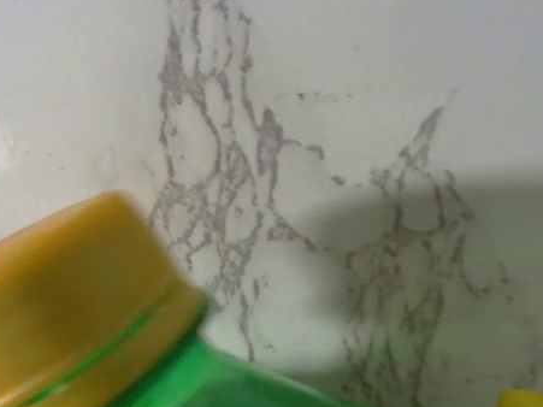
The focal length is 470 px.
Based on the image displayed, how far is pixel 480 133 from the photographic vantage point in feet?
0.28

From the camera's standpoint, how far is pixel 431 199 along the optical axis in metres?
0.09

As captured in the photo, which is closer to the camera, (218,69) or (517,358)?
(218,69)

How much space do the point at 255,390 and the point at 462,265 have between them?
0.05m

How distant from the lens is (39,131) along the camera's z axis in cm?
7.6

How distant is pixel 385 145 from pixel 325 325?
1.44 inches

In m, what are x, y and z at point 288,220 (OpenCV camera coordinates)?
(0.003, 0.003, 0.085)

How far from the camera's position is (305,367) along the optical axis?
9.3cm

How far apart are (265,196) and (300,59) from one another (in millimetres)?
24

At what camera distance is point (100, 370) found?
6.8cm

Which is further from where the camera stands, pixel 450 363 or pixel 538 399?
pixel 450 363

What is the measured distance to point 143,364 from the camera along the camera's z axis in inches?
2.83

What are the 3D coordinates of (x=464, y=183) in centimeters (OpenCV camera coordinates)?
(3.7, -0.4, 8.9)

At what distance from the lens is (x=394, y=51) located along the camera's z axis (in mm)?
81

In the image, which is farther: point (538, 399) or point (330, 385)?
point (330, 385)

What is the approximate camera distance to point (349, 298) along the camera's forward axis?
3.57 inches

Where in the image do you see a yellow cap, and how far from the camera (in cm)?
[34, 312], 6.6 cm
